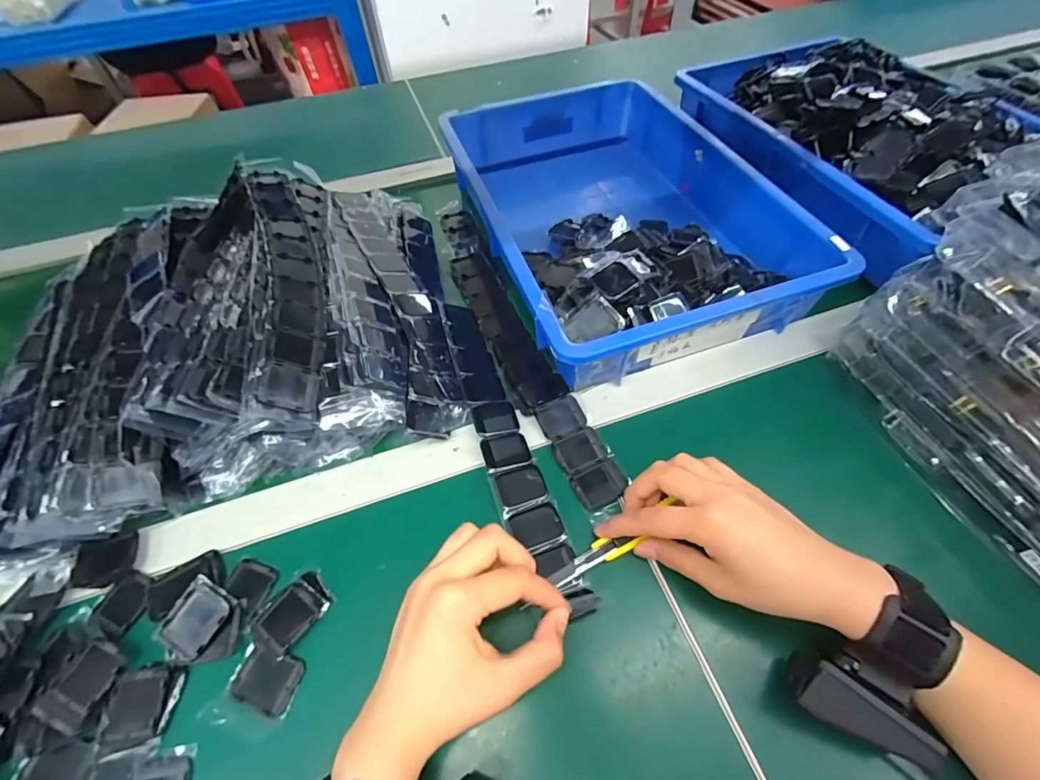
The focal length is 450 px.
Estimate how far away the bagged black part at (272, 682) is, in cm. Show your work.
Opposite edges: (291, 654), (261, 714)
Actual size ≈ 4.3 cm
Size in pixels = sqrt((291 - 261)^2 + (714 - 654)^2) = 67 px
Depth = focal length * actual size / size in pixels = 450 * 4.3 / 67 = 28.9 cm
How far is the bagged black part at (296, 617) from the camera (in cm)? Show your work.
Opposite edges: (319, 576), (256, 643)
Actual size ≈ 6.3 cm
Size in pixels = sqrt((319 - 256)^2 + (643 - 576)^2) = 92 px
Depth = focal length * actual size / size in pixels = 450 * 6.3 / 92 = 30.8 cm
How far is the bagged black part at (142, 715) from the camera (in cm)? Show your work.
Opposite edges: (185, 667), (103, 755)
Actual size ≈ 7.4 cm
Size in pixels = sqrt((185 - 103)^2 + (755 - 667)^2) = 120 px
Depth = focal length * actual size / size in pixels = 450 * 7.4 / 120 = 27.8 cm
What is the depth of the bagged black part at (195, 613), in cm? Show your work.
Opposite edges: (222, 589), (172, 656)
Actual size ≈ 5.6 cm
Size in pixels = sqrt((222 - 172)^2 + (656 - 589)^2) = 84 px
Depth = focal length * actual size / size in pixels = 450 * 5.6 / 84 = 30.0 cm
